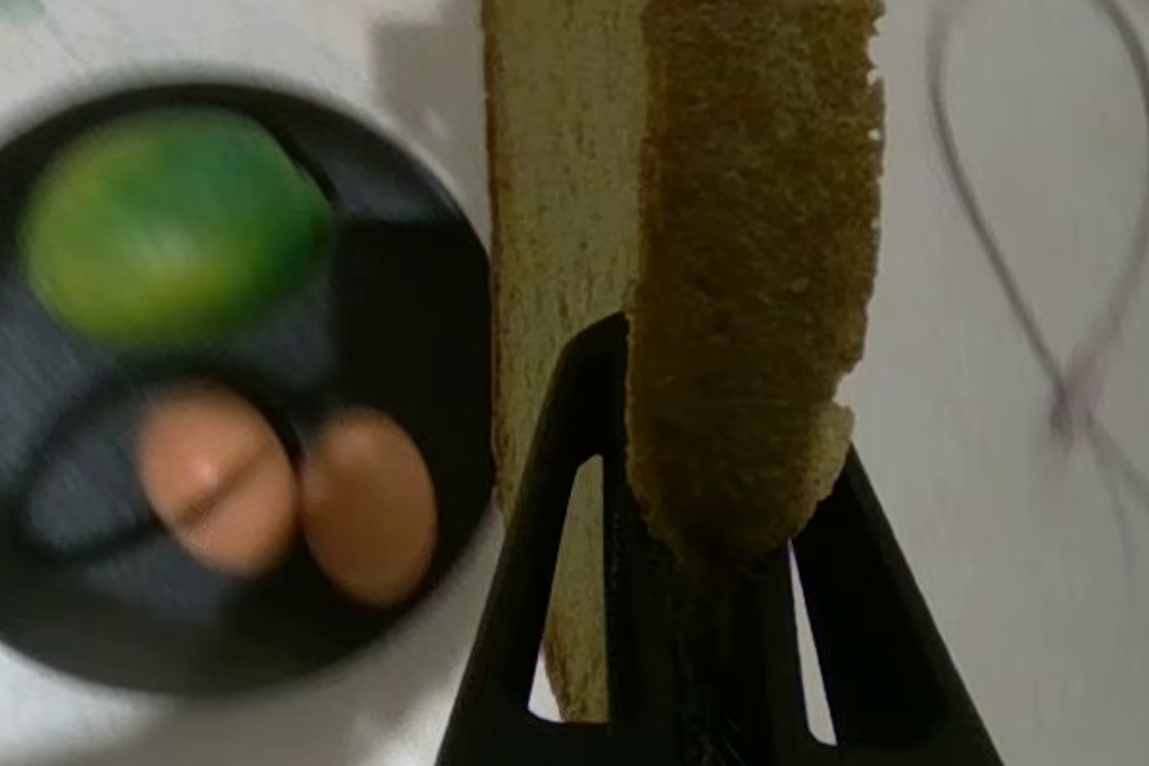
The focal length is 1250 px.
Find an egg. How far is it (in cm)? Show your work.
Location: (364, 478)
Edge pixels: (369, 409), (369, 603)
Size in the image = 603 - 409 = 194 px
Real size: about 6.5 cm
Distance = focal length * real size / size in the image = 1250 * 6.5 / 194 = 41.9 cm
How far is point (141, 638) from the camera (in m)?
0.406
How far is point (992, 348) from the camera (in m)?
0.541
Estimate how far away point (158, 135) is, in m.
0.356
